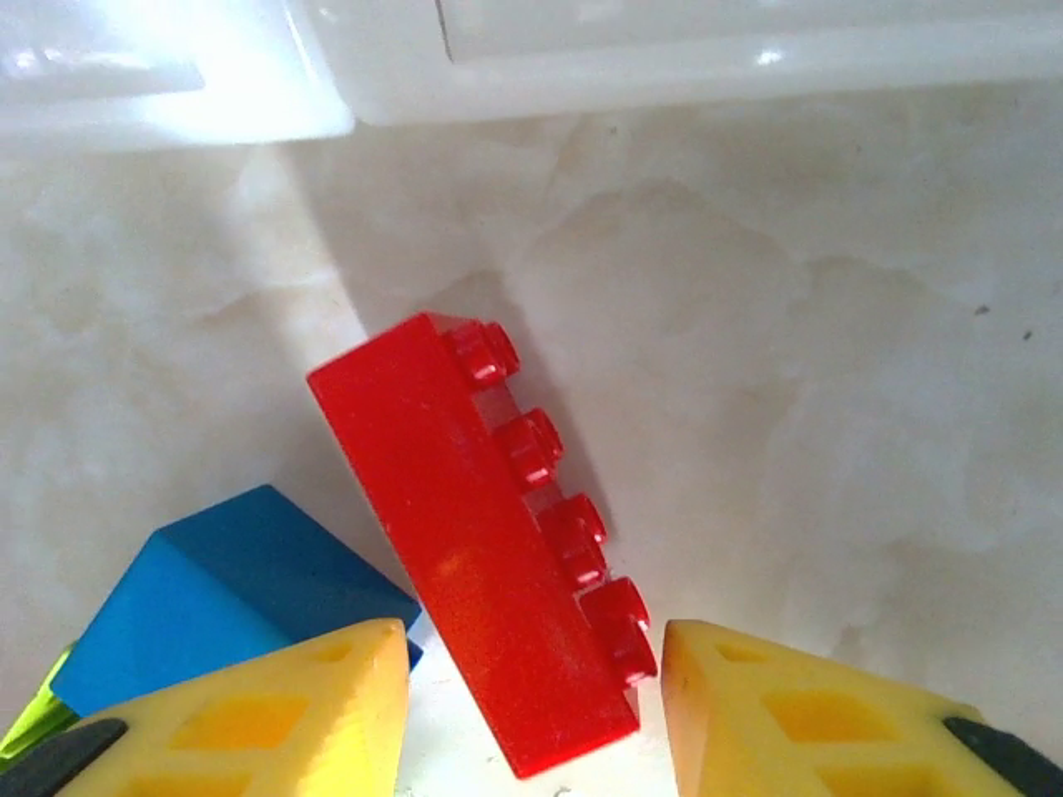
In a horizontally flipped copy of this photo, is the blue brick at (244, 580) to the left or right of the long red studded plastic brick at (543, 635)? right
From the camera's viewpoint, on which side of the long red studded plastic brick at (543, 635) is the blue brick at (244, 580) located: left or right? left
